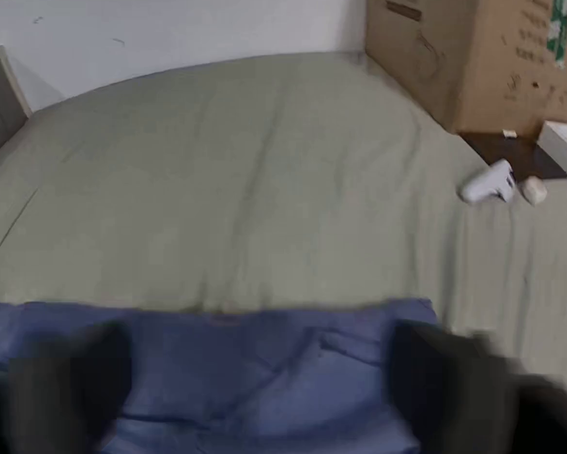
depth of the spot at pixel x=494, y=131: 51.0 centimeters
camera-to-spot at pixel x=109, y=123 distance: 60.4 centimeters
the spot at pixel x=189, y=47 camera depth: 82.5 centimeters
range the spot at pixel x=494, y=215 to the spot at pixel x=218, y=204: 43.1 centimeters
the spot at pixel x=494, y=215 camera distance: 35.5 centimeters
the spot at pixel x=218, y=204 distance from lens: 39.2 centimeters
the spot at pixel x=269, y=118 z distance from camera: 54.8 centimeters
